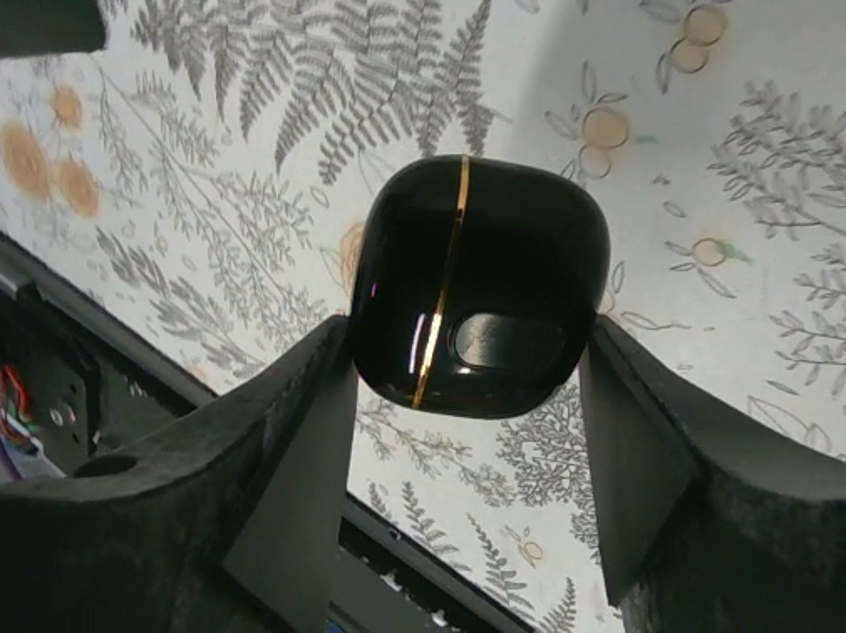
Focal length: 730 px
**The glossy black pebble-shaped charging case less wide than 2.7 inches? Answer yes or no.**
yes

